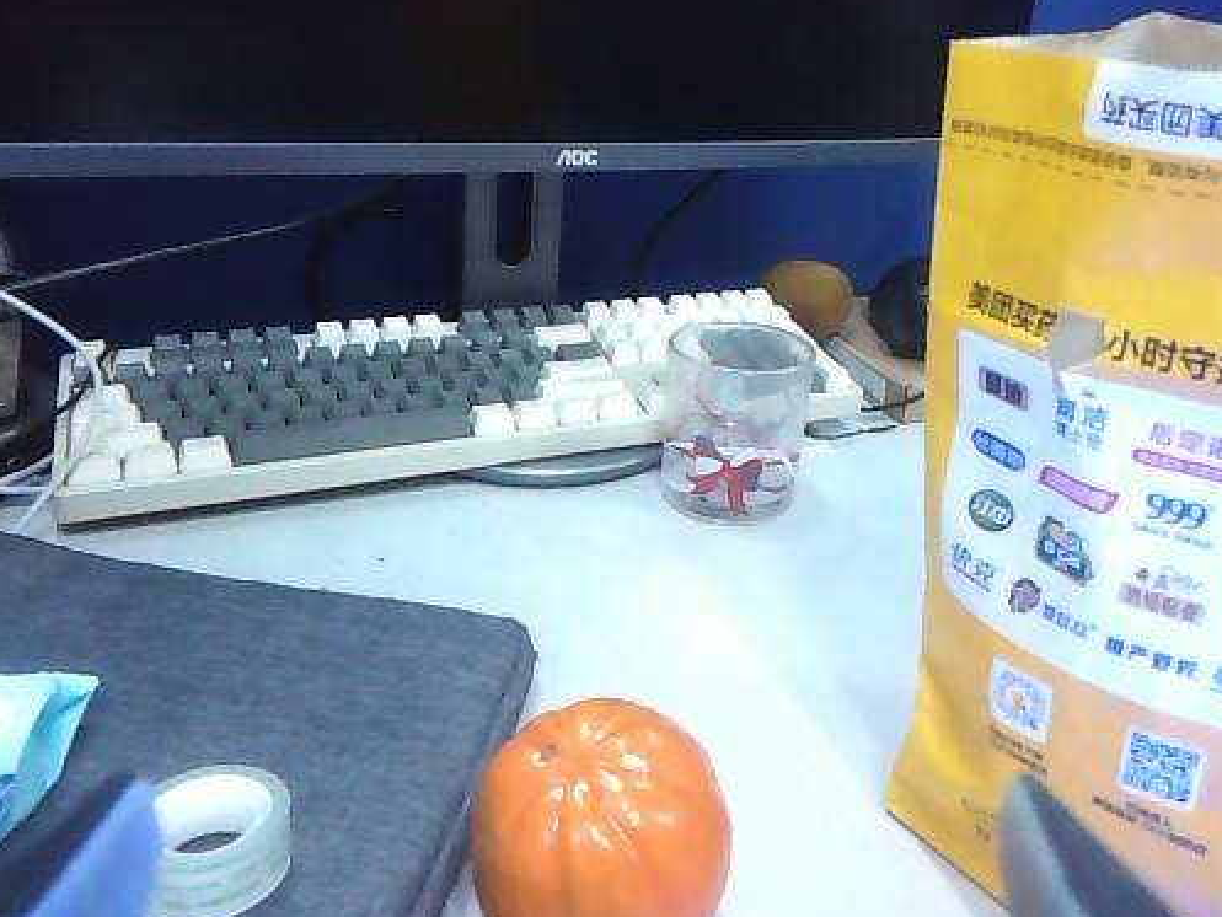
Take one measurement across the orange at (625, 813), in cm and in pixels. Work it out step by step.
Physical size ≈ 7.3 cm
Endpoints: (475, 813), (729, 813)
Apparent size = 729 − 475 = 254 px
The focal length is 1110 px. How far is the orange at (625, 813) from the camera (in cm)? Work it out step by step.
Distance from the camera = focal length × physical size ÷ apparent size = 1110 × 7.3 ÷ 254 = 31.9 cm
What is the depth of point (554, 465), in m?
0.611
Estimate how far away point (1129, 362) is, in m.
0.274
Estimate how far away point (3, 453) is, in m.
0.545
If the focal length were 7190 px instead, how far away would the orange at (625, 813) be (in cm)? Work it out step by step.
Distance from the camera = focal length × physical size ÷ apparent size = 7190 × 7.3 ÷ 254 = 206.6 cm
